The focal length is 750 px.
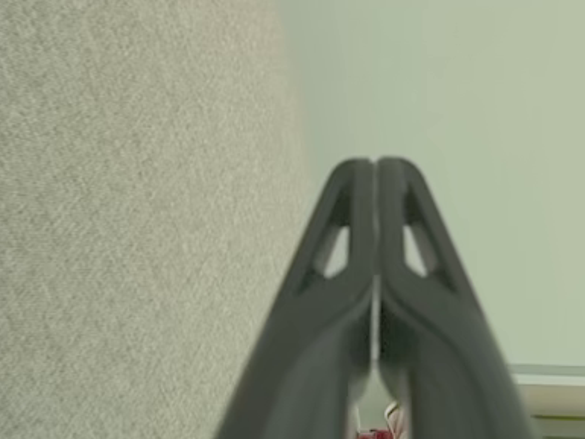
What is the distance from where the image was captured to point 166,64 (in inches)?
10.35

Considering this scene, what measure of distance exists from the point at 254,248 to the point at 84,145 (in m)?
0.14

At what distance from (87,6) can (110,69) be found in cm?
2.0

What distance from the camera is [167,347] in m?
0.27

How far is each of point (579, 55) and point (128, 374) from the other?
65.5 cm

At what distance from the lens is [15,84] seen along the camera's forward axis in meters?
0.19

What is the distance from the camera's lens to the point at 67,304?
0.22 meters

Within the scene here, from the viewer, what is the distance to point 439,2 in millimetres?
746

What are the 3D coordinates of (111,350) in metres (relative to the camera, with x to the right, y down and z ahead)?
(-0.055, 0.040, 0.238)

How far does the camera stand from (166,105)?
26.3cm

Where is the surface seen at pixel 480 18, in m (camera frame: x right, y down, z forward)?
(0.199, -0.210, 0.748)

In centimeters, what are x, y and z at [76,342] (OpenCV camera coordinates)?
(-6.1, 3.5, 22.1)

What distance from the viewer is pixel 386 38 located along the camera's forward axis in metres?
0.79

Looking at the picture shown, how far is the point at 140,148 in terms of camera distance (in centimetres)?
24.8

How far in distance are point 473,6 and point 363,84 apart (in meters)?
0.15

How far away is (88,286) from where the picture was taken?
22.5 cm
